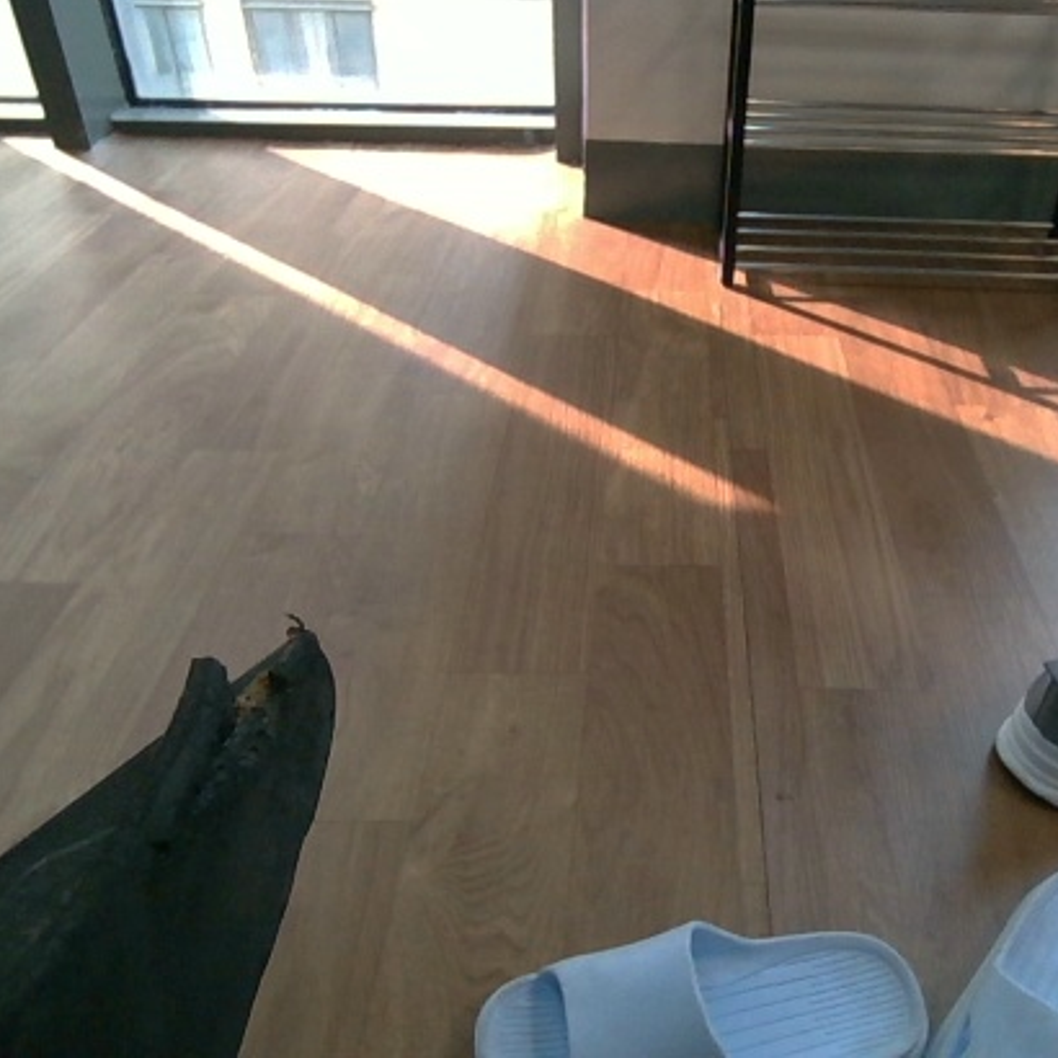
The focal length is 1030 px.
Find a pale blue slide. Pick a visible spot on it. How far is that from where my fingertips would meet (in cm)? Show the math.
Where the fingertips would meet: at (739, 668), depth ≈ 10.2 cm
Pale blue slide: at (698, 992), depth ≈ 49.4 cm
Forward = object depth - fingertip depth = 49.4 - 10.2 = 39.2 cm
Right of the fingertips ≈ 1.5 cm
Down from the fingertips ≈ 23.9 cm
Total distance = sqrt(forward^2 + right^2 + down^2) = sqrt(39.2^2 + 1.5^2 + 23.9^2) = 45.9 cm
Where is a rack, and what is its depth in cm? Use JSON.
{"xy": [762, 243], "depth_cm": 139.9}
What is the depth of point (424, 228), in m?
1.45
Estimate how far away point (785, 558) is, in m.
0.85
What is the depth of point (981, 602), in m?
0.81
